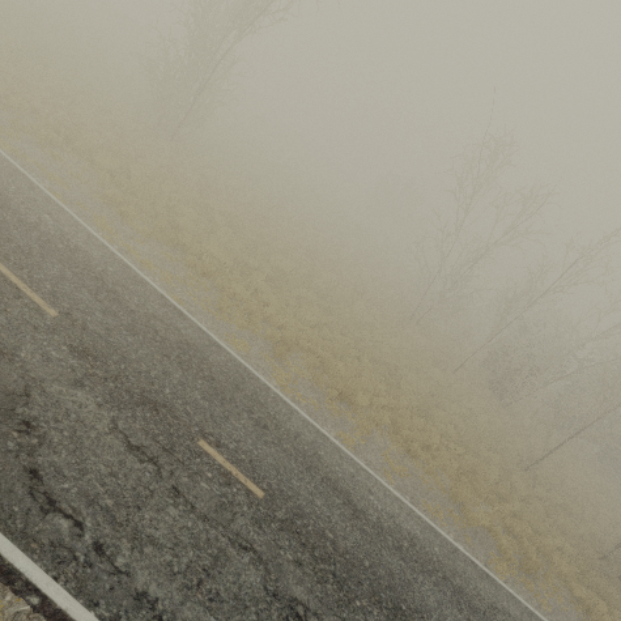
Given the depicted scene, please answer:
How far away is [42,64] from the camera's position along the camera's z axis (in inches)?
810

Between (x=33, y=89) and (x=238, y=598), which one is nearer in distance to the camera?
(x=238, y=598)

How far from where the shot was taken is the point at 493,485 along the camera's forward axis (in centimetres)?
1625

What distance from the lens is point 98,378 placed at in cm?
830

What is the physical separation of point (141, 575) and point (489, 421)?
2008 cm

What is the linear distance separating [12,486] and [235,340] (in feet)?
23.8

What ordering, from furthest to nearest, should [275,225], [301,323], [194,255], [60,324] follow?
[275,225] > [301,323] > [194,255] > [60,324]

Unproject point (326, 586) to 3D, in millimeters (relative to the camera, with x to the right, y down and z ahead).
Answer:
(309, 5385, 7811)

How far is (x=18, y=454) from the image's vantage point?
633 cm

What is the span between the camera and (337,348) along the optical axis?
1654cm

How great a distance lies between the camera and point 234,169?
1109 inches

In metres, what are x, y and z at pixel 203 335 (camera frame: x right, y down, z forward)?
(-3.05, 0.74, 11.86)

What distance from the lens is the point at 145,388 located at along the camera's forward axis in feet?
29.0

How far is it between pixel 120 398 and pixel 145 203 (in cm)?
1039

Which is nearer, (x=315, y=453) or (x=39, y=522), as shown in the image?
(x=39, y=522)

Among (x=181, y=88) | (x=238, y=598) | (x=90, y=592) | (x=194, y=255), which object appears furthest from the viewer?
(x=181, y=88)

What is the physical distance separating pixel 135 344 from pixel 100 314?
3.58 ft

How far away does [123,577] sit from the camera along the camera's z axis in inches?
232

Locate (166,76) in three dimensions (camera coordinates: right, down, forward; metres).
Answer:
(-7.64, -12.34, 22.99)

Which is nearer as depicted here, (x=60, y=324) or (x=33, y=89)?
(x=60, y=324)

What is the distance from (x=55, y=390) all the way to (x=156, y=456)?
2197mm

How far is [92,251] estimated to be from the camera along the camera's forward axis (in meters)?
11.6
